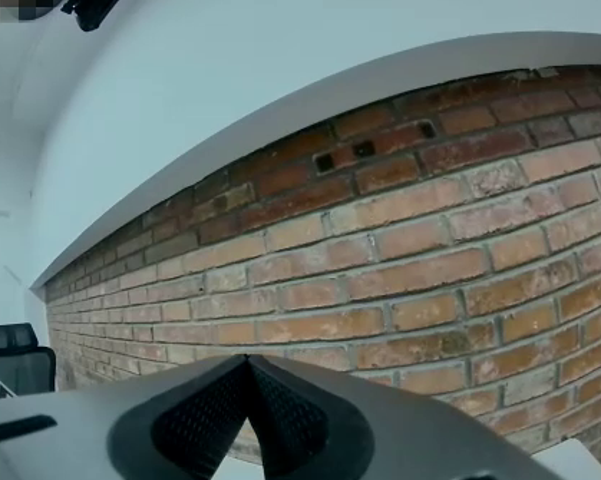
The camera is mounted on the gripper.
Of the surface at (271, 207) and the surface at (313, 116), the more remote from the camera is the surface at (271, 207).
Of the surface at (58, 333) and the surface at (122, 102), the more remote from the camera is the surface at (58, 333).
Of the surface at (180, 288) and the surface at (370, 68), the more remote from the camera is the surface at (180, 288).
